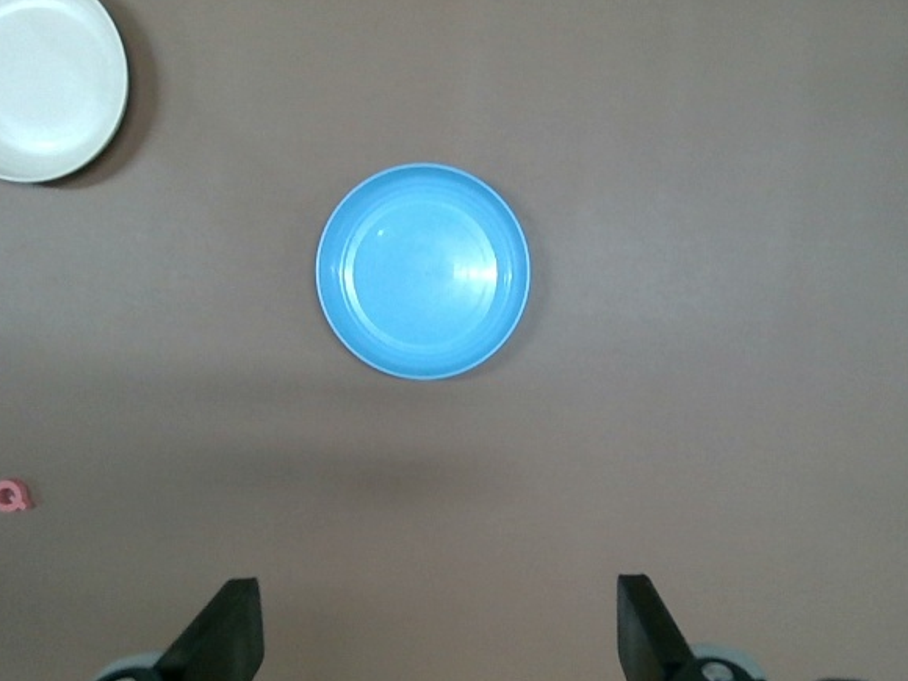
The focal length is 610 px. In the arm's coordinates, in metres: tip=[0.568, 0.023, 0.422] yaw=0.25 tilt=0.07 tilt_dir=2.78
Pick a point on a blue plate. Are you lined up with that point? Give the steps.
Blue plate: at (423, 255)
Spot straight below the gripper: (493, 393)
Gap right in the image: about -0.063 m
Gap up in the image: about 0.133 m
Image right, in the arm's axes = (cos(yaw), sin(yaw)) = (cos(0.25), sin(0.25)) = (0.969, 0.247)
Image up, in the arm's axes = (-sin(yaw), cos(yaw)) = (-0.247, 0.969)
Move = gap right * image right + gap up * image up = -0.063 * (0.969, 0.247) + 0.133 * (-0.247, 0.969) = (-0.094, 0.113) m
Goal = tip + move = (0.568, 0.023) + (-0.094, 0.113) = (0.474, 0.136) m
Length of the move = sqrt((-0.094)^2 + 0.113^2) = 0.147 m
Lined up (within 0.02 m)? 0.147 >= 0.02, so no
